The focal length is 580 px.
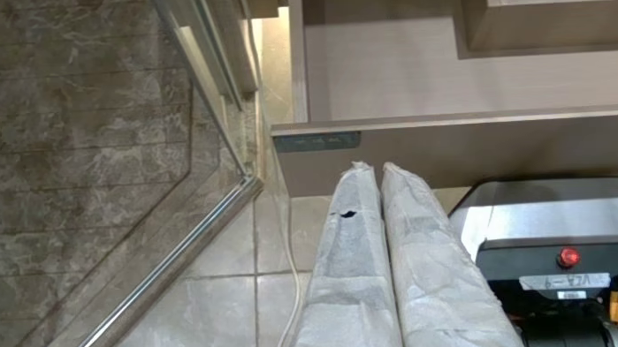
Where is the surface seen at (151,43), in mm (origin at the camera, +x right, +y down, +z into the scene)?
(-301, -247, 1129)

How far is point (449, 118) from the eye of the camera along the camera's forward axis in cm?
60.2

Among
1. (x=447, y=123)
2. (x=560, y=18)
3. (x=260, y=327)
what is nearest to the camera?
(x=447, y=123)

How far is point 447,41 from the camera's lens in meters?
0.849

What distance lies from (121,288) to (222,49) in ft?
1.425

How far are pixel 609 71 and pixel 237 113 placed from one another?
60.4 cm

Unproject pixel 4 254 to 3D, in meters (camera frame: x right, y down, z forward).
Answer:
(-0.524, 0.142, 0.995)

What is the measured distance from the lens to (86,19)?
3.776 ft

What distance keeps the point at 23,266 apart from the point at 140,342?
0.243 meters

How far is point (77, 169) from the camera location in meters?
1.040

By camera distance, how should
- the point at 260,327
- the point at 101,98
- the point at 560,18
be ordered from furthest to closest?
1. the point at 101,98
2. the point at 260,327
3. the point at 560,18

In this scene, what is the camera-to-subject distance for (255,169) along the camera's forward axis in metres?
1.019

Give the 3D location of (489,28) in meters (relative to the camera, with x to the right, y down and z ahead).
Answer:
(0.247, -0.196, 0.787)

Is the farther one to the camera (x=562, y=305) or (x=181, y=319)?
(x=181, y=319)

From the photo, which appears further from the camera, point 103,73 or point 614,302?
point 103,73

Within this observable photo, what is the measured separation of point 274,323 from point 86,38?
65.8 centimetres

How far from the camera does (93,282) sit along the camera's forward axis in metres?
0.971

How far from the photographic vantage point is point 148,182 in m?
1.029

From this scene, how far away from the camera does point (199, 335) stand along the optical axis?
0.955 meters

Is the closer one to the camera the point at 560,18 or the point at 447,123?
the point at 447,123

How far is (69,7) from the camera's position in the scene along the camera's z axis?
45.75 inches

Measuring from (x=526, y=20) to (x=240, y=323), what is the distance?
0.644 meters

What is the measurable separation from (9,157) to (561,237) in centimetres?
94.1
